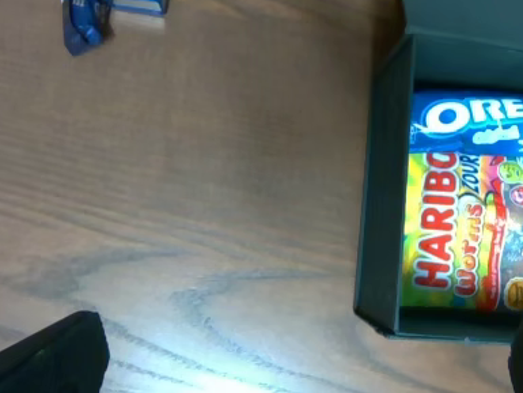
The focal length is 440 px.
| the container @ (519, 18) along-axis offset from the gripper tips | 24 cm |
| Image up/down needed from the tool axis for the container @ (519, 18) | up |
